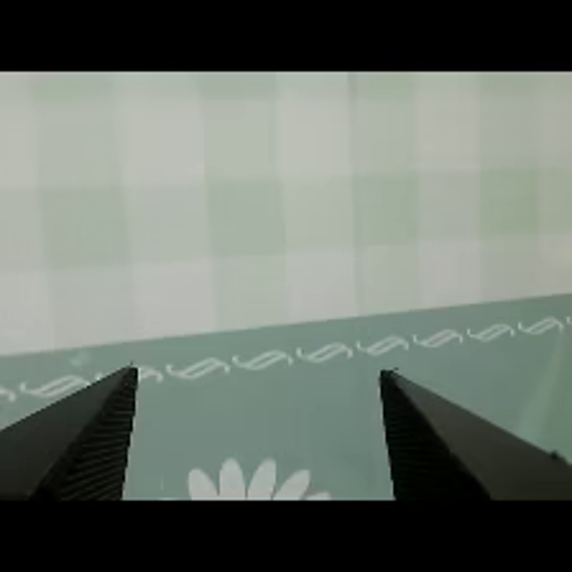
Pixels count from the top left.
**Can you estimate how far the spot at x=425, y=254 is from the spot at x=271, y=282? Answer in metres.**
0.090 m.

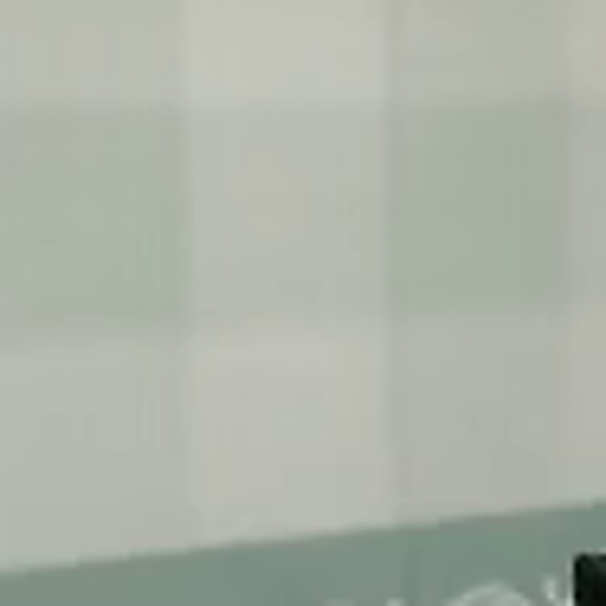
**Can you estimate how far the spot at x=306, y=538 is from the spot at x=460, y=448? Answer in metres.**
0.036 m.

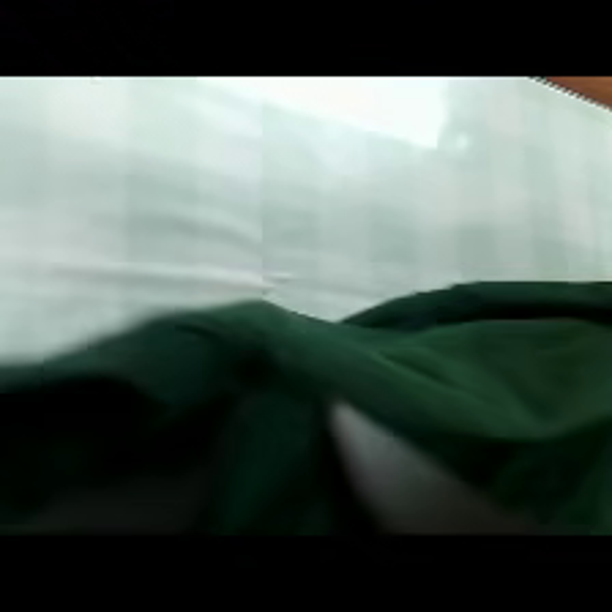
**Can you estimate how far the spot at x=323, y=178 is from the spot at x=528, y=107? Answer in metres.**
0.217 m.

